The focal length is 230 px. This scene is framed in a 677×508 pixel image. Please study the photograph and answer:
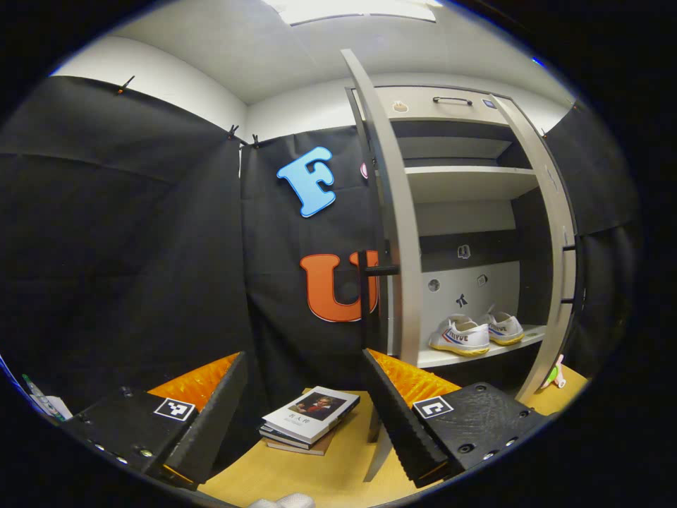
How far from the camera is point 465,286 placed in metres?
0.63

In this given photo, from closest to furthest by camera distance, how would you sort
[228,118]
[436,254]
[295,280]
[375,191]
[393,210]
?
[393,210]
[375,191]
[436,254]
[295,280]
[228,118]

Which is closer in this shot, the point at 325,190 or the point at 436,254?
the point at 436,254

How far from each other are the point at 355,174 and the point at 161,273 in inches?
34.67

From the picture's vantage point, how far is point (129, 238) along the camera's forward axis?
44.2cm

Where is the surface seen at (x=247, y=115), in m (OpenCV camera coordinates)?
(-0.705, -1.330, 1.437)

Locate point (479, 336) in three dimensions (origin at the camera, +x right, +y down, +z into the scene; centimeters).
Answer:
(28.9, 18.3, 36.0)

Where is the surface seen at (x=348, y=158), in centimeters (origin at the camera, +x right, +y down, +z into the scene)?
(5.5, -49.4, 94.9)

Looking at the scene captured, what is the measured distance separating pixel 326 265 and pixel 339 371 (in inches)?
21.34

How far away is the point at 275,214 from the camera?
96.1 centimetres

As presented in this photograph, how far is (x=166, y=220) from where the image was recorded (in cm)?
57.3

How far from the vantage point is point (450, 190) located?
1.737 feet

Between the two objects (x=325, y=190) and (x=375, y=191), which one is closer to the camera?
(x=375, y=191)

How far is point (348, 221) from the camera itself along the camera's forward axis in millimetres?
941

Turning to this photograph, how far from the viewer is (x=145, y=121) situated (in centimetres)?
41.0

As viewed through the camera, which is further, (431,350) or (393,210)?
(431,350)

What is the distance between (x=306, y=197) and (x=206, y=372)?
94.9 cm

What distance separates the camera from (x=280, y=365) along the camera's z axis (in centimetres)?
92.0

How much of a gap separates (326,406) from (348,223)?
0.79 metres

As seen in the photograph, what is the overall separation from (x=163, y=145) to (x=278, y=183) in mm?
567

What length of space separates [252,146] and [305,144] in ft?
0.92

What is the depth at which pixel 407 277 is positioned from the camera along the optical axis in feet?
0.53

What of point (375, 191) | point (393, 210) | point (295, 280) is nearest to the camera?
point (393, 210)
